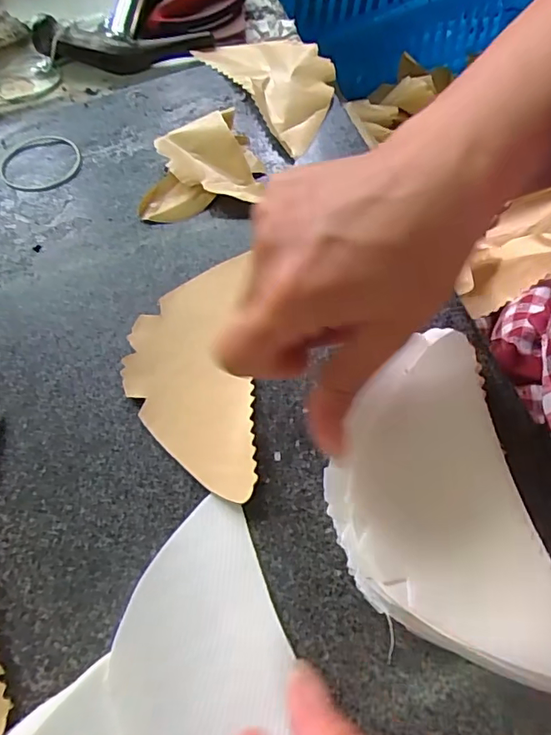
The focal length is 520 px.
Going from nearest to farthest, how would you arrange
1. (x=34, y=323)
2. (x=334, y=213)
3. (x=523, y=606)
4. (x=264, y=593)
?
(x=334, y=213)
(x=523, y=606)
(x=264, y=593)
(x=34, y=323)

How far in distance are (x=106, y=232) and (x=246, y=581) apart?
0.755 ft

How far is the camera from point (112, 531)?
0.841 feet

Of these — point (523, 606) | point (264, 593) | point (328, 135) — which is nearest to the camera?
point (523, 606)

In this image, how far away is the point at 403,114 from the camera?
1.956 ft

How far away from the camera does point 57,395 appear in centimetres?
28.8

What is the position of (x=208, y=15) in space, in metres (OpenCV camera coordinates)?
(-0.058, -0.306, 0.448)

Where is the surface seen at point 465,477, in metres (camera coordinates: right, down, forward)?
(0.087, 0.050, 0.240)

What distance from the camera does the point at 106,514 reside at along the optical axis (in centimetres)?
26.0

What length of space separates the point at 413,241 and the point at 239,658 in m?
0.189

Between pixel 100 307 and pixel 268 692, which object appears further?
pixel 100 307

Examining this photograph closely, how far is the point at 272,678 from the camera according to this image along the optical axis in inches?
8.86

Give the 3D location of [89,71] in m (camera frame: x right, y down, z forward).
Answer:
(-0.155, -0.247, 0.431)

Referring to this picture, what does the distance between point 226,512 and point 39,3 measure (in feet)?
1.714

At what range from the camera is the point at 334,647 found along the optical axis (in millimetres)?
231

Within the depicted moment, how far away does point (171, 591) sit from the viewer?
0.773ft

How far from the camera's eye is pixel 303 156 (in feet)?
1.158

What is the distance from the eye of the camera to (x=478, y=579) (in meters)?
0.223

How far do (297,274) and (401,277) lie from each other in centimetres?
3.9

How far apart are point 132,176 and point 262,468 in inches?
8.81

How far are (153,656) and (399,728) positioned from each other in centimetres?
10.7

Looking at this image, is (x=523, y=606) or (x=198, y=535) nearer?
(x=523, y=606)

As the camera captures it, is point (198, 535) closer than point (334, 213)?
No
